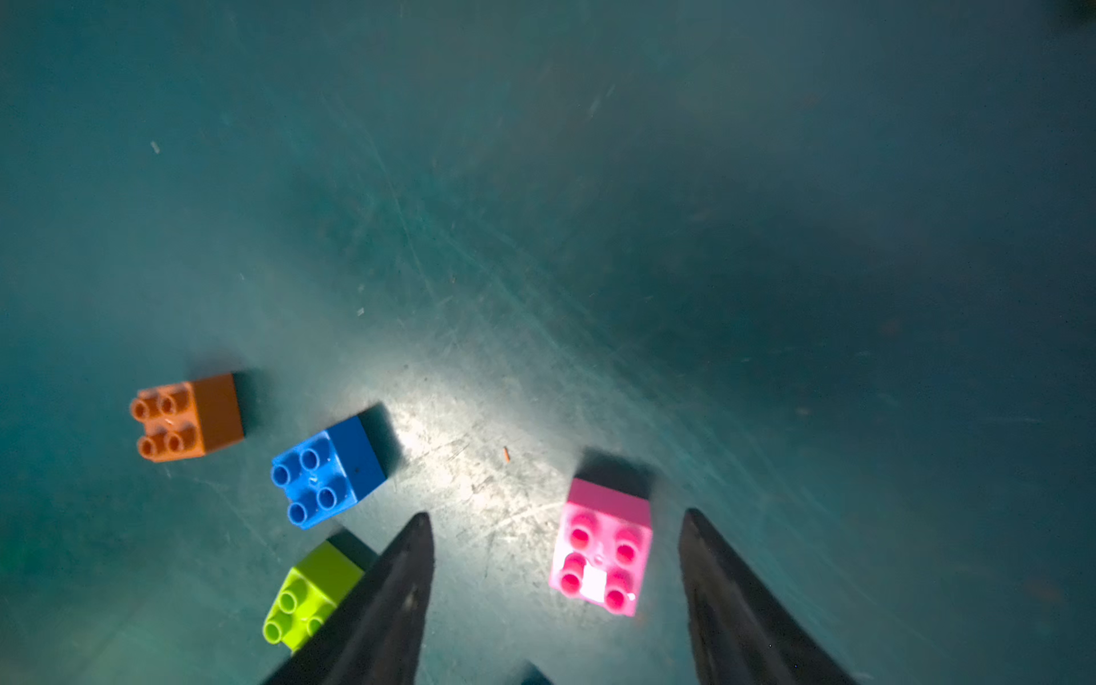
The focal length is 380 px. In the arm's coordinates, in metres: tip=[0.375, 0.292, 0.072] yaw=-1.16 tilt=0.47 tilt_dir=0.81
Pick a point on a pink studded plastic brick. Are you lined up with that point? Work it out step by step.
Pink studded plastic brick: pixel (603, 543)
Spot straight below the gripper: (577, 459)
Offset right in the picture ≈ 0.012 m
Offset up in the picture ≈ -0.020 m
Picture right, in the arm's axes = (cos(yaw), sin(yaw)) = (cos(-1.16), sin(-1.16)) = (0.399, -0.917)
Picture up, in the arm's axes = (-sin(yaw), cos(yaw)) = (0.917, 0.399)
Move = offset right · picture right + offset up · picture up = 0.012 · (0.399, -0.917) + (-0.020) · (0.917, 0.399) = (-0.014, -0.019) m
Goal = tip + move = (0.375, 0.292) + (-0.014, -0.019) = (0.361, 0.273) m
Distance to move = √((-0.014)² + (-0.019)²) = 0.024 m
Lined up (within 0.02 m)? 0.024 ≥ 0.02, so no
